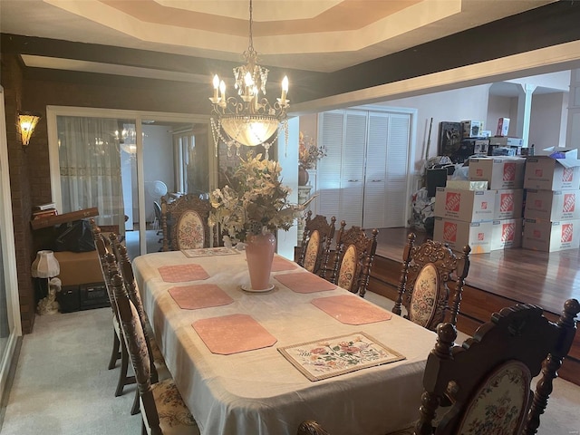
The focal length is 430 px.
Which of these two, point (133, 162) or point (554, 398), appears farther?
point (133, 162)

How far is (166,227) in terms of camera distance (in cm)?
384

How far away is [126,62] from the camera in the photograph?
143 inches

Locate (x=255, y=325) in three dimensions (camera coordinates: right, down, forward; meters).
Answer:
(-0.16, 0.50, 1.97)

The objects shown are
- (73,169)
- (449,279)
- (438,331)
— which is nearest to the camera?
(438,331)

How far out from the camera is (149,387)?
169 centimetres

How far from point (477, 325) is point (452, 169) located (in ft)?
13.0

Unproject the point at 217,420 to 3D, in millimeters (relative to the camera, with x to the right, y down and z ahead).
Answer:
(-236, 662, 1399)

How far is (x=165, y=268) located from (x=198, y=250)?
0.62m

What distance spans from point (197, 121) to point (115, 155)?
44.3 inches

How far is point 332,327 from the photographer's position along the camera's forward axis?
198cm

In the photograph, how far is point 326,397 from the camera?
145cm

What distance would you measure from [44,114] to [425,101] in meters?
5.91

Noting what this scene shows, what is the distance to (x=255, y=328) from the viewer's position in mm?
1937

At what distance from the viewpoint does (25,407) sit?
8.63 ft

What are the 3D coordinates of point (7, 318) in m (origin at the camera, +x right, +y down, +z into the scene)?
(-2.24, 0.80, 3.40)

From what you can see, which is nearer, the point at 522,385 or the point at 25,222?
the point at 522,385

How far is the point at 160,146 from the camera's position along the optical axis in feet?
22.6

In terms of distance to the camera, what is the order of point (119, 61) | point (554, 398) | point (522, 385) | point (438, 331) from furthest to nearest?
point (119, 61)
point (554, 398)
point (522, 385)
point (438, 331)

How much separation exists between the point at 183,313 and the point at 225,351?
0.50 meters

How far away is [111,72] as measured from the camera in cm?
475

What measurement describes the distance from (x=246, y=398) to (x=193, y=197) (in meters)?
2.81

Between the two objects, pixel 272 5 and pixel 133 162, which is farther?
pixel 133 162
